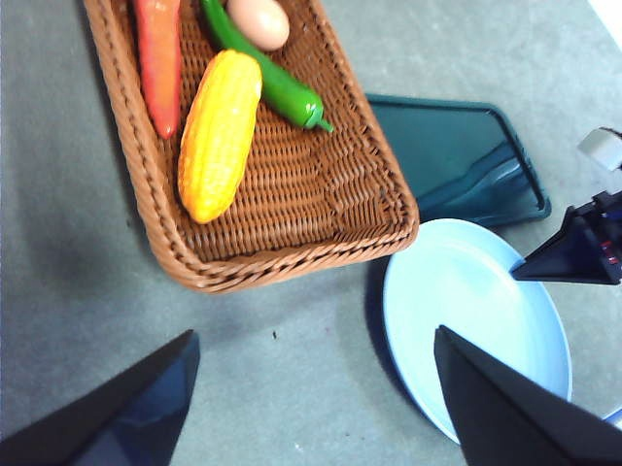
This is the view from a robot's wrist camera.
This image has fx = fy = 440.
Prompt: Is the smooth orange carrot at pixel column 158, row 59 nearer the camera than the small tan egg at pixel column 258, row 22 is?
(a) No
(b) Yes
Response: (b) Yes

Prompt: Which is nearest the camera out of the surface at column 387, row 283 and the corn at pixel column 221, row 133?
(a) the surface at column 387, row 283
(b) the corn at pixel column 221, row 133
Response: (b) the corn at pixel column 221, row 133

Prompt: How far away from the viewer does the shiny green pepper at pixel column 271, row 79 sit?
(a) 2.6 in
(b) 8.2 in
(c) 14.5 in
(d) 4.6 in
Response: (c) 14.5 in

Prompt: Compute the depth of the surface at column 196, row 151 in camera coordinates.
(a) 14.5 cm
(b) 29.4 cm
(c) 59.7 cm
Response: (b) 29.4 cm

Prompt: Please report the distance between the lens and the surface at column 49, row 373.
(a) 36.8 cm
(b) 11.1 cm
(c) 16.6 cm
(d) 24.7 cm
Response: (d) 24.7 cm

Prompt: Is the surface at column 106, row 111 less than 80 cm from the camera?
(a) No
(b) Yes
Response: (b) Yes

